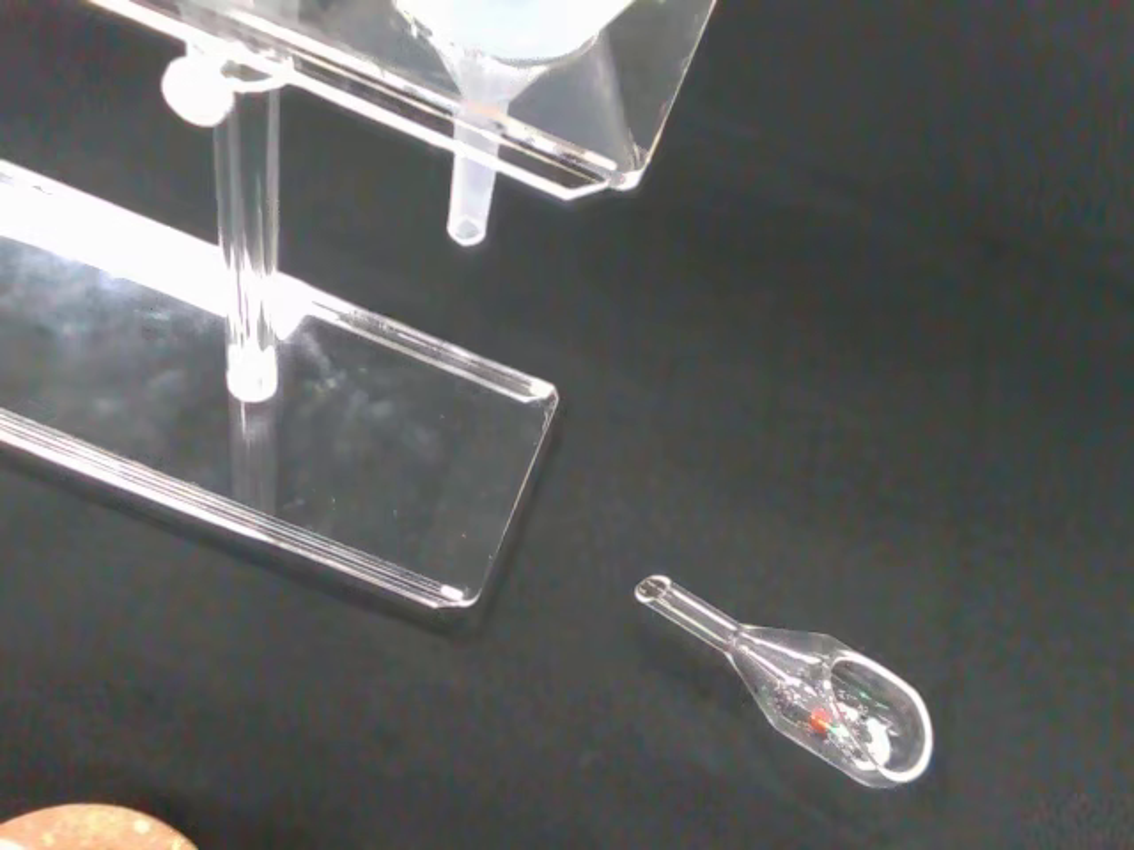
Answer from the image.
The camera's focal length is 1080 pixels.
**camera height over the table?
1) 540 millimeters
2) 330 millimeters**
2)

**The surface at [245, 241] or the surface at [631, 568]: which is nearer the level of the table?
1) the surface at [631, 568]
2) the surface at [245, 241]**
1)

